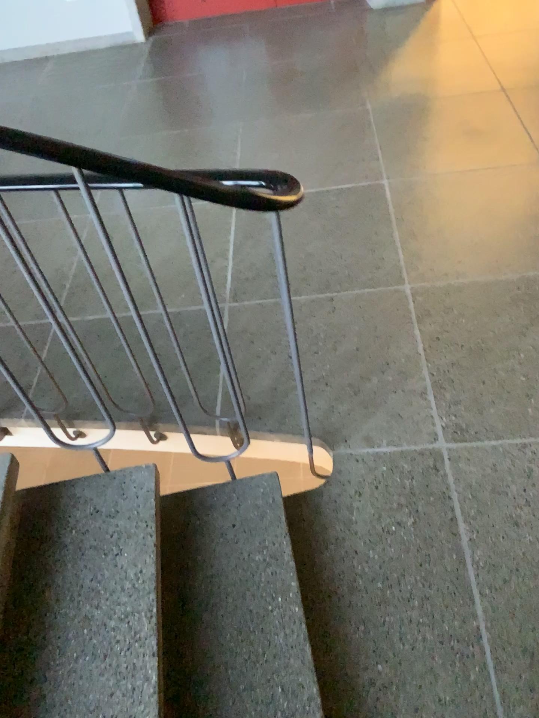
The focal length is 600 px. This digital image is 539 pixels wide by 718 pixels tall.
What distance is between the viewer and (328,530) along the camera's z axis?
5.28 feet

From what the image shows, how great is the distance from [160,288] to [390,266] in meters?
0.90

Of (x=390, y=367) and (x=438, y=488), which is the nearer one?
(x=438, y=488)

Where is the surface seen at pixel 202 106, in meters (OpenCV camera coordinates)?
(-0.38, -1.42, 3.45)

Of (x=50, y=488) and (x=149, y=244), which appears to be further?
(x=149, y=244)

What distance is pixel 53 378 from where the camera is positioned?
2092 millimetres

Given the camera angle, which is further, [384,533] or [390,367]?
[390,367]

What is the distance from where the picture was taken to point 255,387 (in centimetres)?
199

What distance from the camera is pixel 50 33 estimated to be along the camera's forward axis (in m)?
4.14

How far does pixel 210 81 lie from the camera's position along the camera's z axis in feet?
12.1

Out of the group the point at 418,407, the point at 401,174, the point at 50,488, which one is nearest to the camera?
the point at 50,488

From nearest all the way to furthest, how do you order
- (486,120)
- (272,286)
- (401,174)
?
1. (272,286)
2. (401,174)
3. (486,120)

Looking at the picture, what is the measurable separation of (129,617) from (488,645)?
0.81 meters

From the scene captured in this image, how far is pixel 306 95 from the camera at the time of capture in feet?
11.1

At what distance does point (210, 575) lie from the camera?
143 cm

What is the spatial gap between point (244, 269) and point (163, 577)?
1.26 meters

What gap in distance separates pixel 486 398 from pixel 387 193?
1.17 metres

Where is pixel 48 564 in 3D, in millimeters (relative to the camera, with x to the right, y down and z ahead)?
(-494, 476, 1337)

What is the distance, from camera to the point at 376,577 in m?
1.50

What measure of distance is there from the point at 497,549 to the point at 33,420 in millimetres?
1522

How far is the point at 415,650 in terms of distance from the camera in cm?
138

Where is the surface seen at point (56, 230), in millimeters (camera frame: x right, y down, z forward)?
(-934, -535, 2625)

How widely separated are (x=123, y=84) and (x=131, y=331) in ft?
7.84
